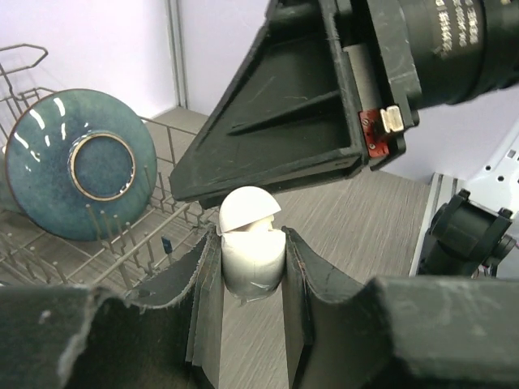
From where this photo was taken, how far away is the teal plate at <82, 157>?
around 40.7 cm
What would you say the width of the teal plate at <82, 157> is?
around 19.5 cm
